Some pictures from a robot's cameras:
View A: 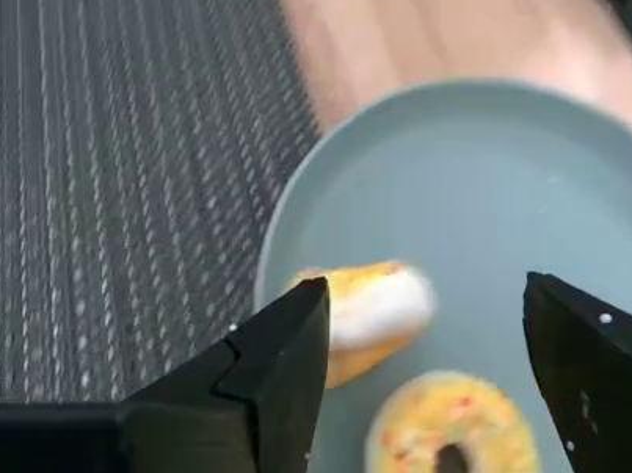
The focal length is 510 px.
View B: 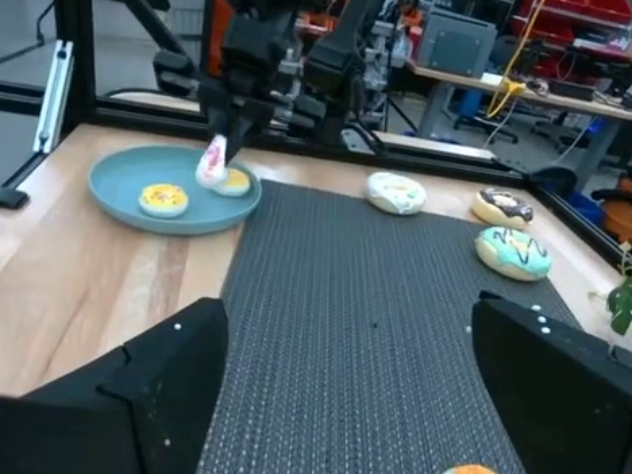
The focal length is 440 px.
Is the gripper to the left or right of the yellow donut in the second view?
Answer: Right.
